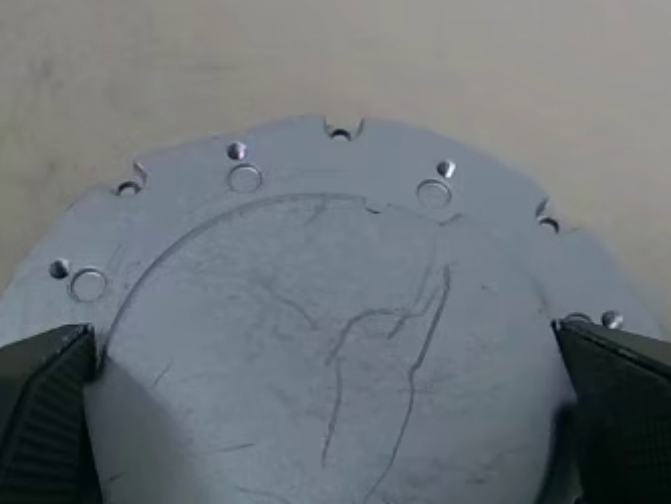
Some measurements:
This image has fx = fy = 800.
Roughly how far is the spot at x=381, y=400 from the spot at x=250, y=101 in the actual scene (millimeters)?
84 millimetres
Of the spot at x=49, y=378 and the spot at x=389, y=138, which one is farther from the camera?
the spot at x=389, y=138
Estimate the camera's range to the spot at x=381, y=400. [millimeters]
94 millimetres
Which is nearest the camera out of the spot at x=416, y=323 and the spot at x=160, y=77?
the spot at x=416, y=323
